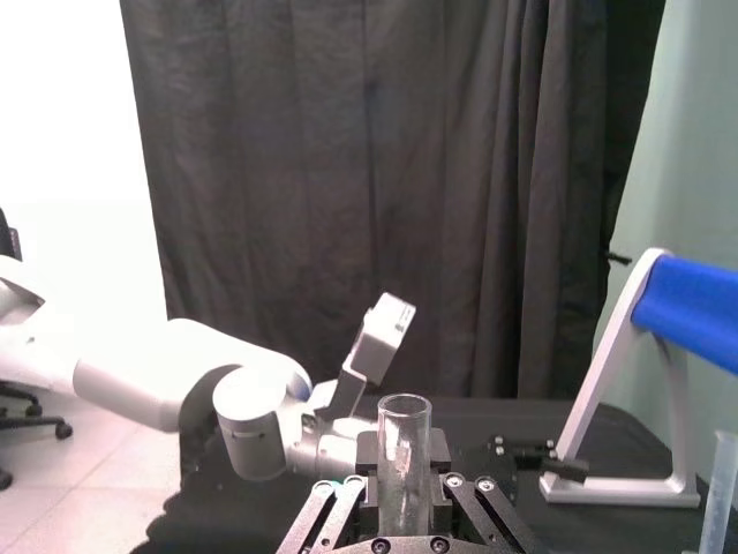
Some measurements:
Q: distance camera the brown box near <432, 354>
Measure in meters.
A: no brown box visible
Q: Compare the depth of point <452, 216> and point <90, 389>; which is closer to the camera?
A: point <90, 389>
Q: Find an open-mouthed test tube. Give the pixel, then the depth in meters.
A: <404, 455>, 0.145 metres
